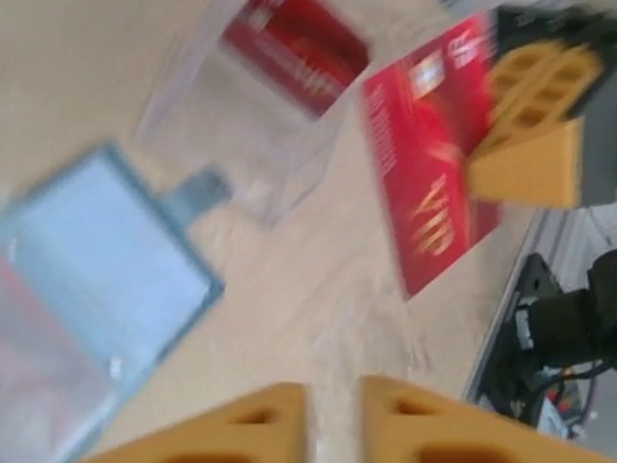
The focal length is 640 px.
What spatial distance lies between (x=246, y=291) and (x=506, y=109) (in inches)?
8.15

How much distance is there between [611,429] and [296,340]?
44.3cm

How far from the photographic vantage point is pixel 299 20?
15.40 inches

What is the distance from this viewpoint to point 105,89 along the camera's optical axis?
1.166 ft

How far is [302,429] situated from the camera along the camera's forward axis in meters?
0.079

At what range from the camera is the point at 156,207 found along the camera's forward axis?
1.149 ft

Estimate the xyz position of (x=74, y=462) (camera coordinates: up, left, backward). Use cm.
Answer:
(-9.7, 9.9, -28.2)

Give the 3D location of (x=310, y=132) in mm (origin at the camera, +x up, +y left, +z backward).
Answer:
(74, -2, -473)

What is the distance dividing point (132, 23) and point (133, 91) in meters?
0.048

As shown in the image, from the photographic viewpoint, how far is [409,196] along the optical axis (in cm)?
20.6

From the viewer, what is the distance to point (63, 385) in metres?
0.287

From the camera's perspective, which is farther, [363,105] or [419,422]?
[363,105]

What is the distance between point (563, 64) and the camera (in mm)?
227

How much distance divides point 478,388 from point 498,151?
1.157 ft

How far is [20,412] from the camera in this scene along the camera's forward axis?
27.2 cm

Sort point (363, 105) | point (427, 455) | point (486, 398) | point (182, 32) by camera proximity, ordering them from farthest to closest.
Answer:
1. point (486, 398)
2. point (182, 32)
3. point (363, 105)
4. point (427, 455)

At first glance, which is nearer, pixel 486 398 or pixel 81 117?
pixel 81 117

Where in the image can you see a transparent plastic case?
(240, 102)
